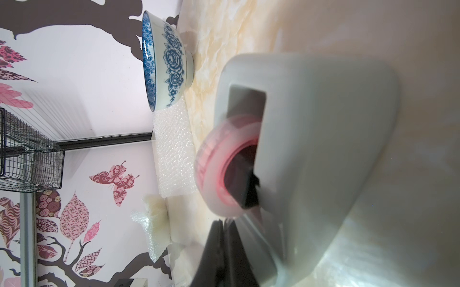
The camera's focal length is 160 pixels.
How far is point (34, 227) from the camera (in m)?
0.595
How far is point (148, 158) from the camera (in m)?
0.838
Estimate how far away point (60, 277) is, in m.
0.598
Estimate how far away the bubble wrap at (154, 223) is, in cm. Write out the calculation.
True size ≈ 19.3 cm
Edge pixels: (142, 198), (166, 247)
Apparent size = √((166 − 142)² + (247 − 198)²) = 55 px
Distance = focal length × true size ÷ apparent size = 160 × 19.3 ÷ 55 = 56.1 cm
